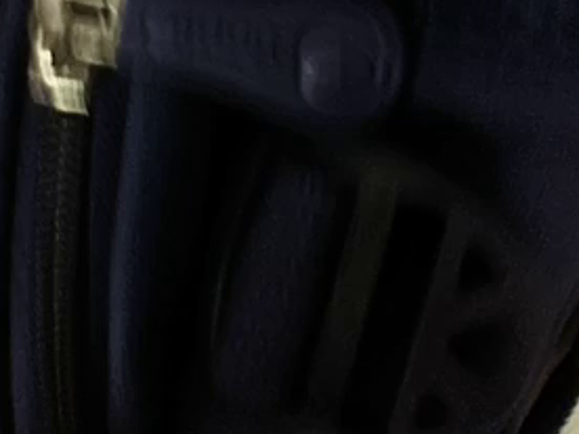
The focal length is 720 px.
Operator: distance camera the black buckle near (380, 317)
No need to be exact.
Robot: It's roughly 70 mm from the lens.
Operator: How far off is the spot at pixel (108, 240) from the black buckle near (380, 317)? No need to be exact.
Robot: That's roughly 28 mm.
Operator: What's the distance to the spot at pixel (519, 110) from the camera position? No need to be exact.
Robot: Depth: 64 mm.
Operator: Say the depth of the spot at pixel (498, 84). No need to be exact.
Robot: Around 64 mm.
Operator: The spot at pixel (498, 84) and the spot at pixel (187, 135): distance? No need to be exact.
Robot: Looks like 30 mm.
